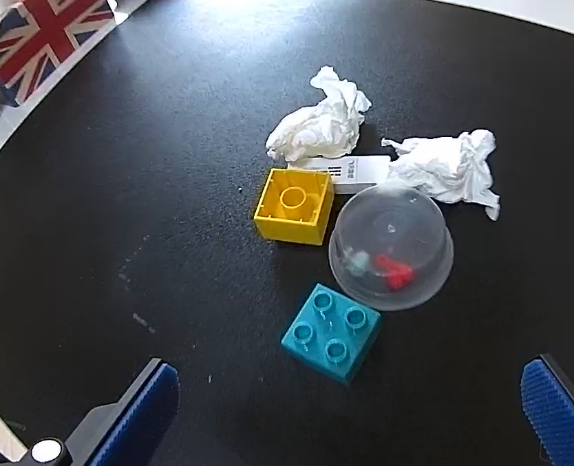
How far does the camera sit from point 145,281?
0.23m

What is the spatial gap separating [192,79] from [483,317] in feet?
0.90

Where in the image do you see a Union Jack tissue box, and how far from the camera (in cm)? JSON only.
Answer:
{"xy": [38, 27], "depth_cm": 36.5}

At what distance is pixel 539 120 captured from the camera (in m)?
0.23

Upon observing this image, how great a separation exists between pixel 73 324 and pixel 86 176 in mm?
117

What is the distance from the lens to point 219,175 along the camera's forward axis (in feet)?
0.84

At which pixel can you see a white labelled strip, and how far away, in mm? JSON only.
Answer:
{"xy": [356, 171], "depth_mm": 223}

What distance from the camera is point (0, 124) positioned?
14.98 inches

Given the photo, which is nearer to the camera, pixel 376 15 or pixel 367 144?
pixel 367 144

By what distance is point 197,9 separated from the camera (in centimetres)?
39.6

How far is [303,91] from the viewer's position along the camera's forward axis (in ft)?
0.93

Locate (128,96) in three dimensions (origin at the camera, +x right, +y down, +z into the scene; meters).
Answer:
(-0.138, -0.115, 0.332)

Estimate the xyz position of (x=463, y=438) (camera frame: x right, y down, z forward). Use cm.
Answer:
(7.2, 8.6, 15.1)

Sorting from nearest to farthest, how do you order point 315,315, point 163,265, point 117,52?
1. point 315,315
2. point 163,265
3. point 117,52

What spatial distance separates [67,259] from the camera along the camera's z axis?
0.25 metres

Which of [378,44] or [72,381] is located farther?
[378,44]

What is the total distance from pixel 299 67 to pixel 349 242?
0.562 ft

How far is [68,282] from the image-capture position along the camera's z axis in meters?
0.24

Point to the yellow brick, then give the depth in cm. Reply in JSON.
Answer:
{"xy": [295, 206], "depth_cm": 21.4}

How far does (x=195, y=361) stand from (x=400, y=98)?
0.20 m
